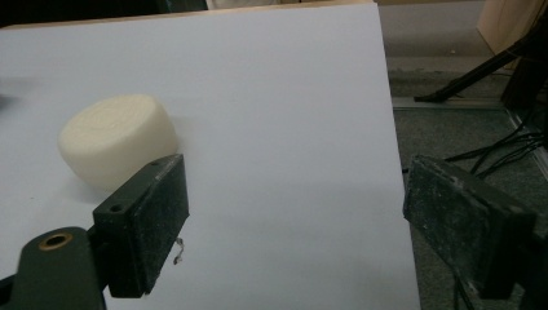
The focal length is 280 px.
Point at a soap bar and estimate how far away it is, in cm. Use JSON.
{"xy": [119, 134], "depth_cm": 15.5}
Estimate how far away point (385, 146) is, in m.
0.16
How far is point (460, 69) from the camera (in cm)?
134.3
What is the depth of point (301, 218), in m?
0.14
